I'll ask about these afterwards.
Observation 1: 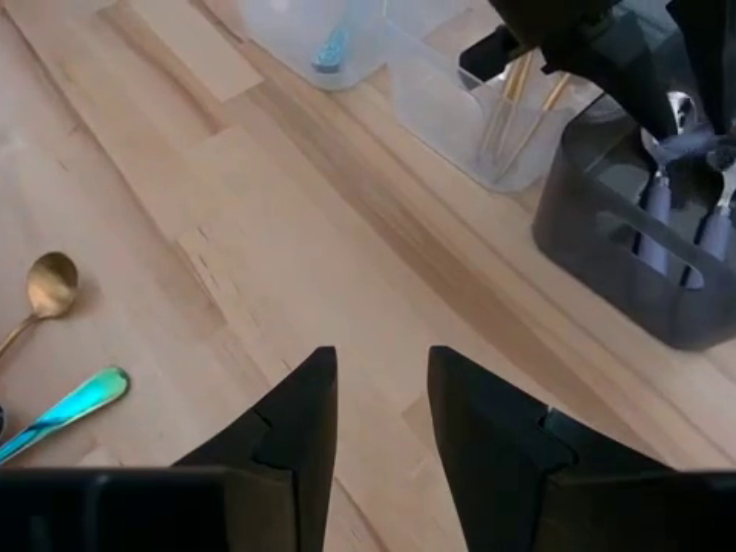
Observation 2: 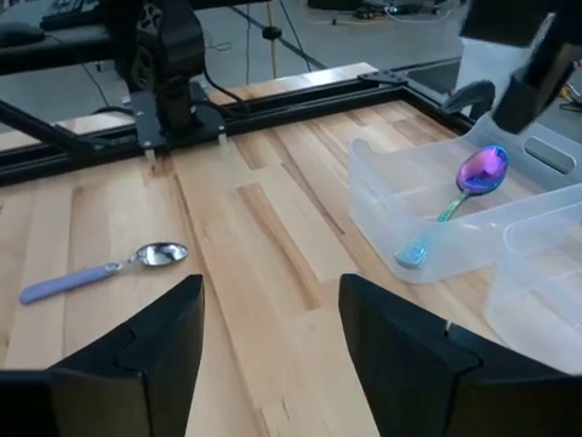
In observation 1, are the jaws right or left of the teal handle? right
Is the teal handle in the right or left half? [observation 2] right
